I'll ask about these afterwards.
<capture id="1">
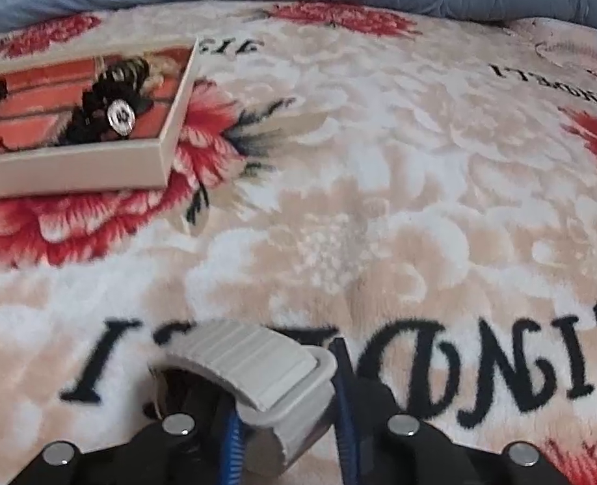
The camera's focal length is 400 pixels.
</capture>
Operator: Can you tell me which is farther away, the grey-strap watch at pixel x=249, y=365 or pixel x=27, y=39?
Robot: pixel x=27, y=39
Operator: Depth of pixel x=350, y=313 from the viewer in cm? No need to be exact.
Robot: around 18 cm
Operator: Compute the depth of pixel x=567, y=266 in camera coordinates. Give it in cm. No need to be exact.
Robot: around 21 cm
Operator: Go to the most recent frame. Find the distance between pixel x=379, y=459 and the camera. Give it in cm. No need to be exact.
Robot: around 7 cm
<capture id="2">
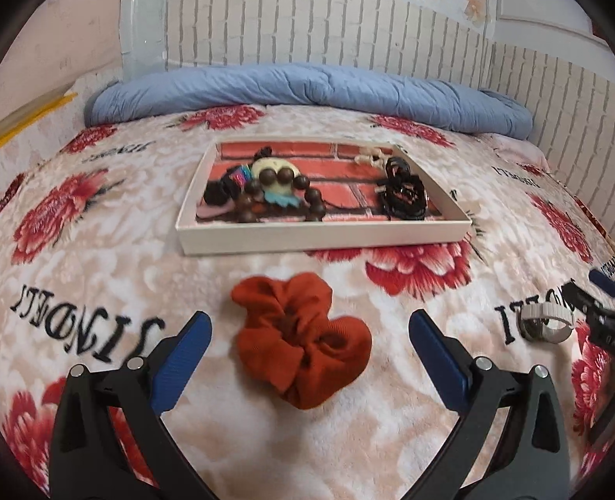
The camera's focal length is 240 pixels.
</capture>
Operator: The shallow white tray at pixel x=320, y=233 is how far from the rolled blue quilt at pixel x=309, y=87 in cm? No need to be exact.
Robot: around 69 cm
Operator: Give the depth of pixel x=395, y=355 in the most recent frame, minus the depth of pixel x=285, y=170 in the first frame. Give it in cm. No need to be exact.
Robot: -10 cm
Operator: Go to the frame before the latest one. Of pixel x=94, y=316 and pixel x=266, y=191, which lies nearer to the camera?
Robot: pixel x=94, y=316
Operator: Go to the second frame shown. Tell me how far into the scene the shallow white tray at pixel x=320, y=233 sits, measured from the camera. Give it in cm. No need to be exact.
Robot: around 22 cm
